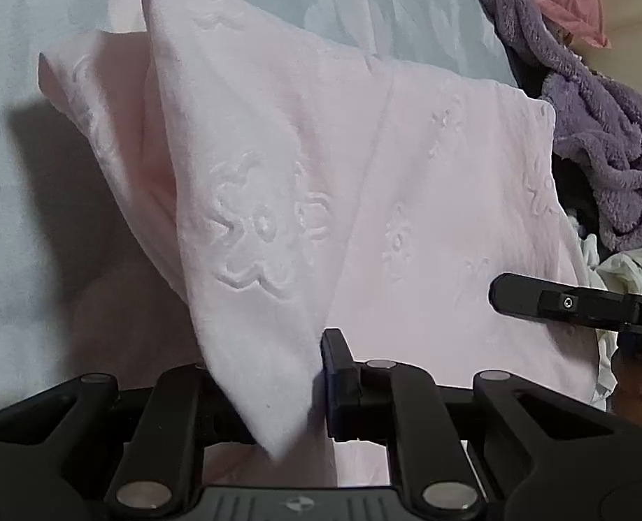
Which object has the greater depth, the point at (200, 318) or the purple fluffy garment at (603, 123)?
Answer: the purple fluffy garment at (603, 123)
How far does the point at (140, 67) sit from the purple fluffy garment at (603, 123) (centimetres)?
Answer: around 74.7 cm
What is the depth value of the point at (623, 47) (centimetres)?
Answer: around 111.4 cm
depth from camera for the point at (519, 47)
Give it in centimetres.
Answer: around 67.8 cm
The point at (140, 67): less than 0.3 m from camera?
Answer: yes
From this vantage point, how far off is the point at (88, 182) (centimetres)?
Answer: around 17.5 cm
